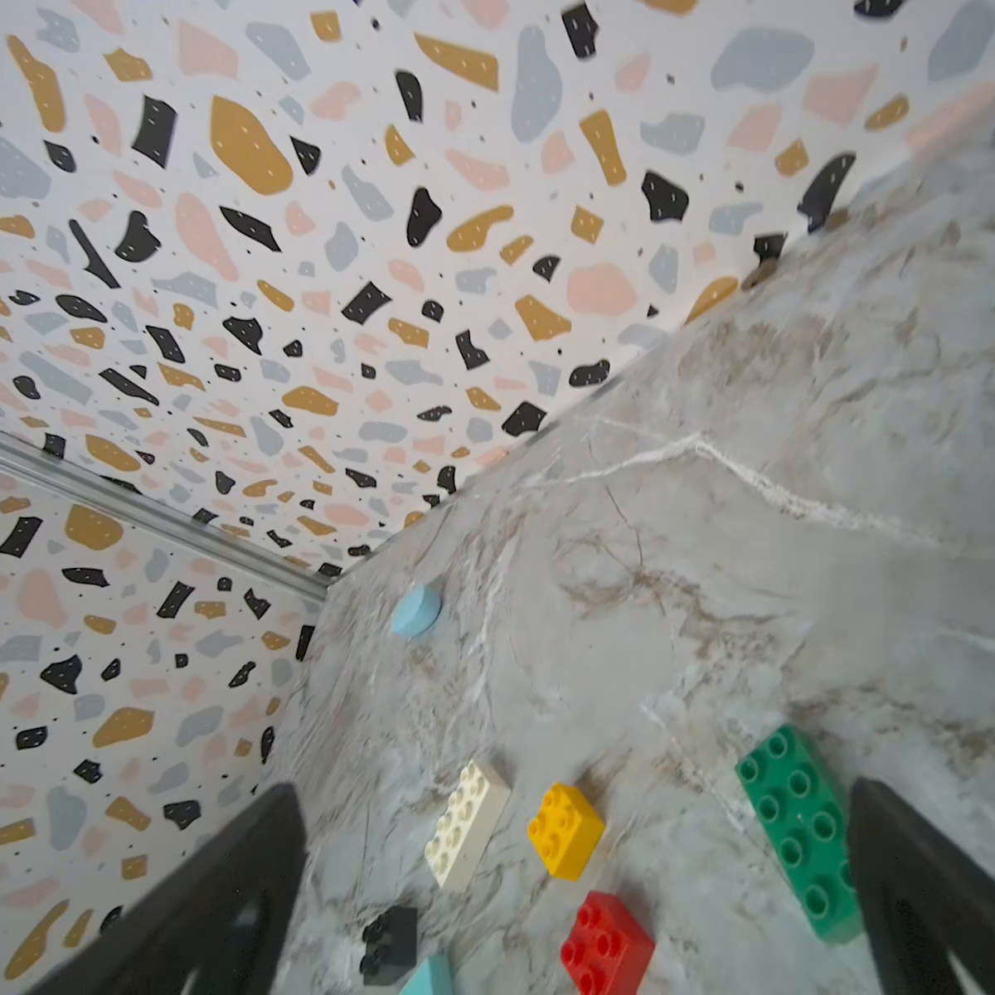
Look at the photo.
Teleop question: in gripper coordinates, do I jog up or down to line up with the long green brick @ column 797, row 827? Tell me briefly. It's down in the gripper's frame.
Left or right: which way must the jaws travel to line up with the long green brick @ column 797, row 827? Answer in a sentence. From the hand's current position, the long green brick @ column 797, row 827 is to the right.
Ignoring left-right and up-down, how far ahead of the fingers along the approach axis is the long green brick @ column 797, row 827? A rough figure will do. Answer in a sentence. The approach depth from the fingertips to the long green brick @ column 797, row 827 is about 8 cm.
